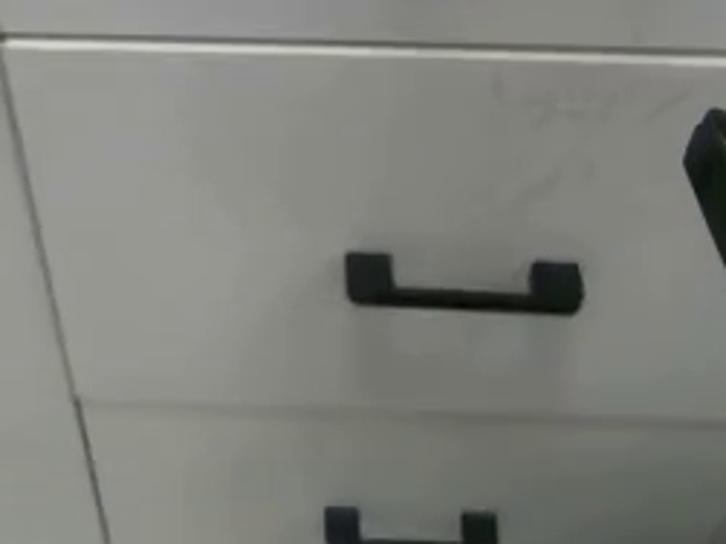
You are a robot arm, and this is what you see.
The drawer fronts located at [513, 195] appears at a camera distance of 15.5 inches.
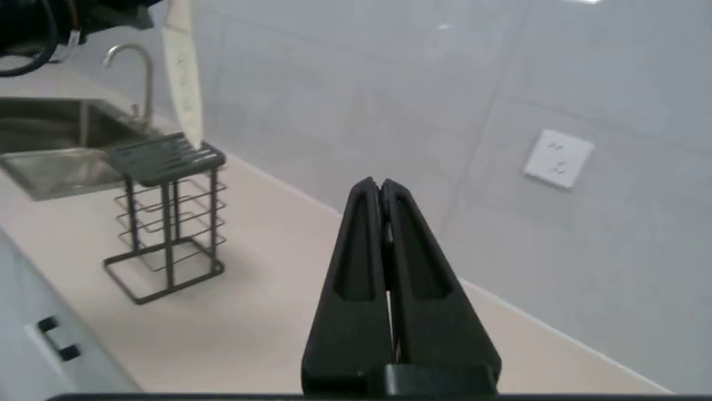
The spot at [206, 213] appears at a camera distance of 28.8 inches.
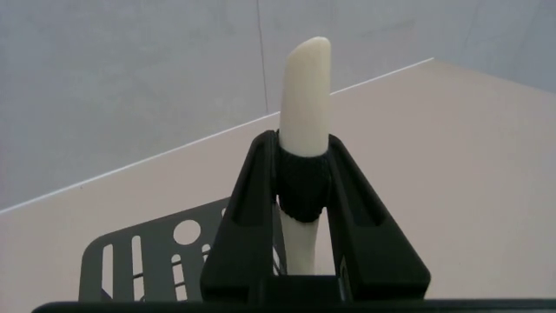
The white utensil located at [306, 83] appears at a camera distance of 3.2 inches.
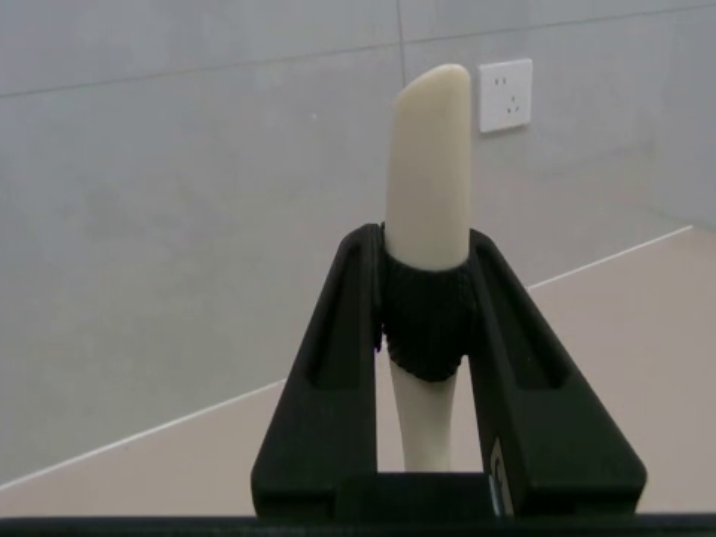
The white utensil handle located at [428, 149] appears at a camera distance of 3.3 inches.
